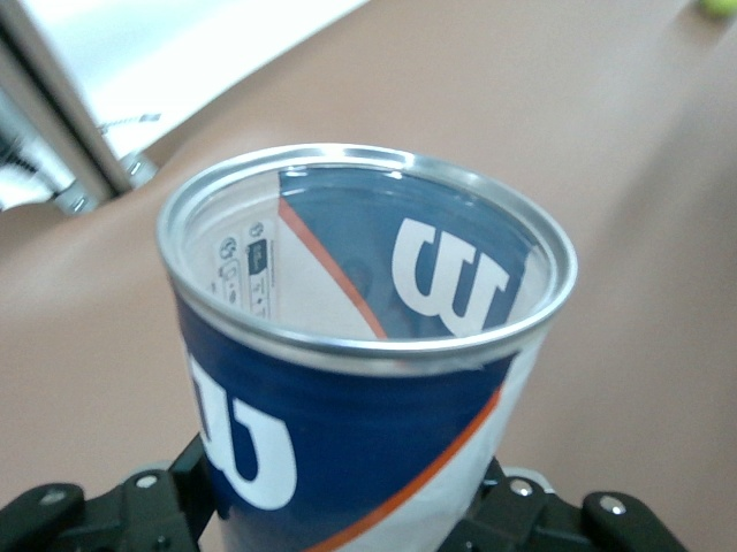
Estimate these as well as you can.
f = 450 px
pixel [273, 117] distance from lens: 18.0in
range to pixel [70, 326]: 13.9in
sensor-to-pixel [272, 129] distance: 17.8in
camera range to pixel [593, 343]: 15.8in
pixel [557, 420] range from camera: 14.7in
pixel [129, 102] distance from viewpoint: 17.8in
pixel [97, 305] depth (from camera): 14.3in
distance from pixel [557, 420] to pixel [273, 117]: 15.5in
